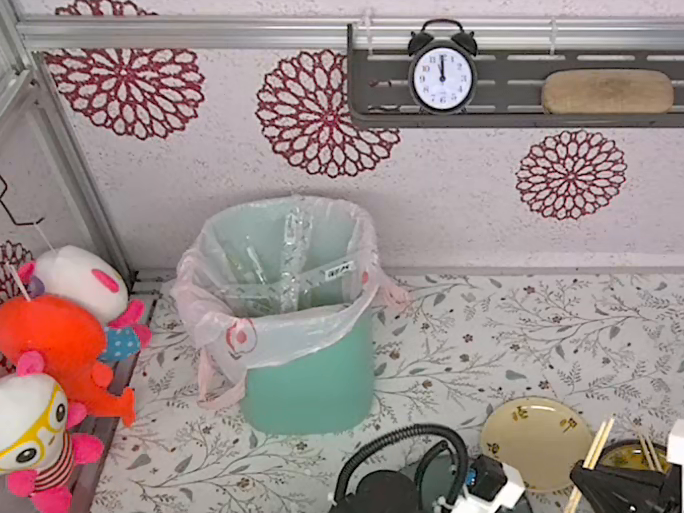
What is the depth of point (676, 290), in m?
1.220
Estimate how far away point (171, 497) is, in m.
0.980
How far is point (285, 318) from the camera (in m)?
0.833
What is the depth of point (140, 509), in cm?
96.7
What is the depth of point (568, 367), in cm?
111.7
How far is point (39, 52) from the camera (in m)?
0.962
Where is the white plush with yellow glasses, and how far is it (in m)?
(22, 429), 0.811 m
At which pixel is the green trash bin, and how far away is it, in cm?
(283, 287), 92.3 cm
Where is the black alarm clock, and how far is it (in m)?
(442, 77), 0.915 m
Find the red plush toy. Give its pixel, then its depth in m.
(68, 337), 0.924 m
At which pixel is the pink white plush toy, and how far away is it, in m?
(70, 274), 0.956 m
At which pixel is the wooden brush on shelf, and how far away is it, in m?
(563, 92), 0.925 m
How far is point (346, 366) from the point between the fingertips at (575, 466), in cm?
29.1
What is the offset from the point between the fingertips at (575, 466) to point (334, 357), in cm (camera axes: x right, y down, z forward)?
-24.6, -9.9, 14.9
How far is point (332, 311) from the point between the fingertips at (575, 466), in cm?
32.4
